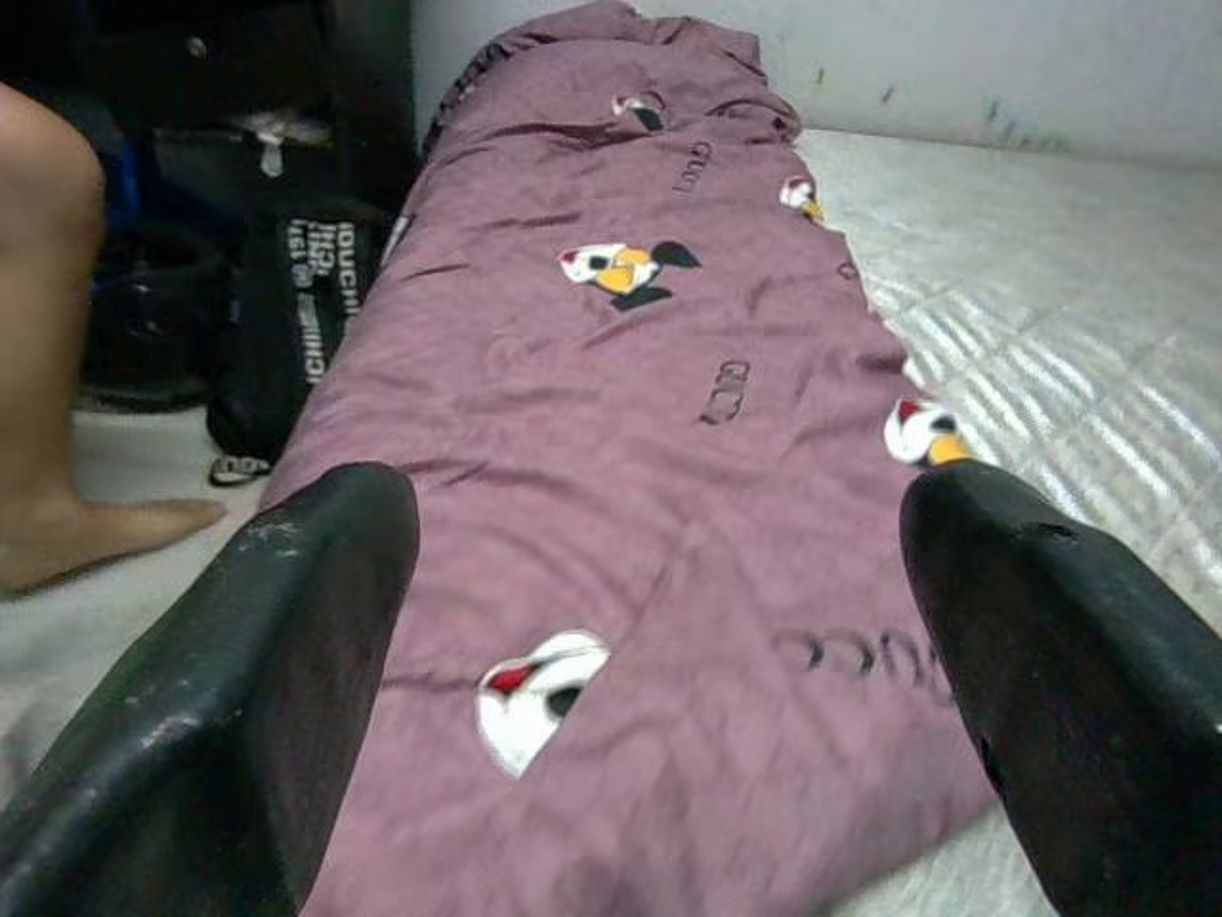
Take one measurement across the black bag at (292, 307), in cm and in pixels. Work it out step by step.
Physical size ≈ 39.5 cm
Edge pixels: (234, 484), (328, 202)
Size in pixels = √((328 − 234)² + (484 − 202)²) = 297 px
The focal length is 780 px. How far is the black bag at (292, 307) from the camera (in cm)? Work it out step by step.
Distance from the camera = focal length × physical size / size in pixels = 780 × 39.5 / 297 = 103.7 cm
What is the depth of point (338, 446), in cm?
48.4
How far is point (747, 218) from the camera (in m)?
0.83
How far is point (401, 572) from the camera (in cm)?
10.1
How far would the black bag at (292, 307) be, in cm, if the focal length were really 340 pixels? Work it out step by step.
Distance from the camera = focal length × physical size / size in pixels = 340 × 39.5 / 297 = 45.2 cm
